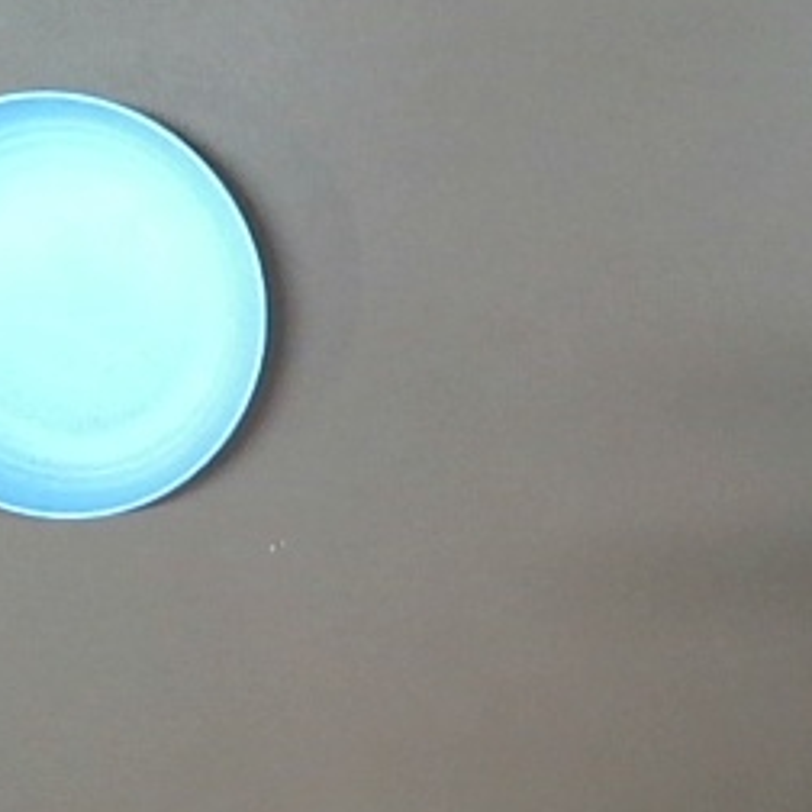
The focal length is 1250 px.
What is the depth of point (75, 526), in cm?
62.9
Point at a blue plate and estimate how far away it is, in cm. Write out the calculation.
Position in the image: (59, 317)
Opposite edges: (58, 95), (58, 517)
Span in pixels = 517 - 95 = 422 px
Real span: about 19.9 cm
Distance from the camera = focal length * real span / span in pixels = 1250 * 19.9 / 422 = 58.9 cm
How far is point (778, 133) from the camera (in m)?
0.588
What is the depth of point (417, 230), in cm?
59.9
